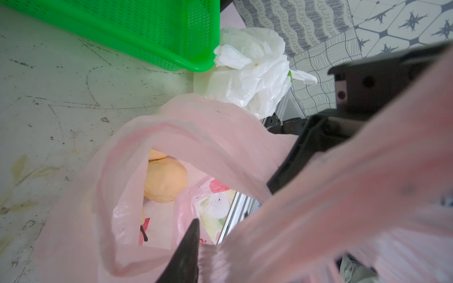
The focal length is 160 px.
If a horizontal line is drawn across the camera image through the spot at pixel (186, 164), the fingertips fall below it.
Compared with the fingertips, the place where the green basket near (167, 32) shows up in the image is higher.
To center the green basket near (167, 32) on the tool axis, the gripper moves 12 centimeters left and 12 centimeters up.
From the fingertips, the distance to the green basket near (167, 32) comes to 39 centimeters.
